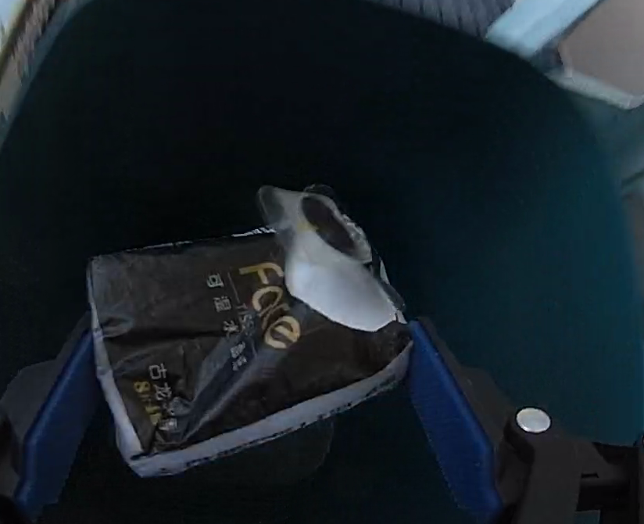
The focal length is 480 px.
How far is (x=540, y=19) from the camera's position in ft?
0.794

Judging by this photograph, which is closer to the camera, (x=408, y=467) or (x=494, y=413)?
(x=494, y=413)

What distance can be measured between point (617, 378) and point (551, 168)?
3.89 inches

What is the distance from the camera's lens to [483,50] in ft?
0.586

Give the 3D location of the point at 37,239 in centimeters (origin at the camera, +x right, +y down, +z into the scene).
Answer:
(-9.3, -0.5, 13.9)

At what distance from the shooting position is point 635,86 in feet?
1.674

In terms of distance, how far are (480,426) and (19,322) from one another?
0.132 meters

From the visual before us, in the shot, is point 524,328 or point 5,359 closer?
point 5,359

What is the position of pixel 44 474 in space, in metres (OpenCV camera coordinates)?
(-0.044, 0.038, 0.065)

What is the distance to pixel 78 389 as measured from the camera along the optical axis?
86mm

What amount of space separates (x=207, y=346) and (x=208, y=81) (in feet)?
0.436

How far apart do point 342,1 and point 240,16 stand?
0.129 ft

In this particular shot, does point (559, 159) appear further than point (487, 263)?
No

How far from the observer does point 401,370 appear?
112 millimetres

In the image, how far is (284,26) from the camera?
0.169 m

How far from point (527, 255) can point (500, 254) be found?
20 millimetres

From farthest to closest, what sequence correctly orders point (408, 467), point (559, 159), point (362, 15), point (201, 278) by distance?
point (408, 467) > point (559, 159) > point (362, 15) > point (201, 278)

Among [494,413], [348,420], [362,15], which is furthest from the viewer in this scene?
[348,420]

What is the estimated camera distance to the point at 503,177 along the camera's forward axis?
226 mm

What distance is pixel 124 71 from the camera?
0.519 feet

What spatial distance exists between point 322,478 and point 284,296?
0.977 ft

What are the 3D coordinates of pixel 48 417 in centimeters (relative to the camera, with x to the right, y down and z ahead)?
(-4.7, 2.9, 7.2)

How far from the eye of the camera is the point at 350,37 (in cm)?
17.6
